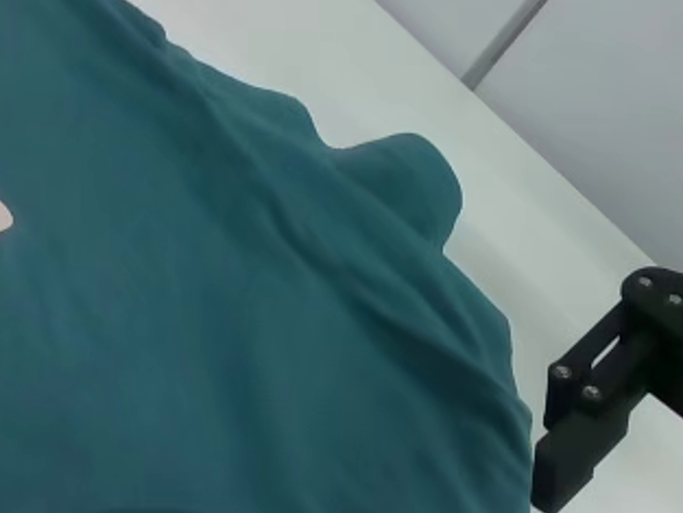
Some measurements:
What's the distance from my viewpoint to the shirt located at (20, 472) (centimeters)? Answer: 32.6
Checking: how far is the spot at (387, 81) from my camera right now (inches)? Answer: 29.4
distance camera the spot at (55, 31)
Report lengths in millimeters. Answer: 517
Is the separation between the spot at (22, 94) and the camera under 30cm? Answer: No
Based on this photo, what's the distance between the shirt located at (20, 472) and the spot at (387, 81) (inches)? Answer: 18.0
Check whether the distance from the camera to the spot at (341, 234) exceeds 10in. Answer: Yes
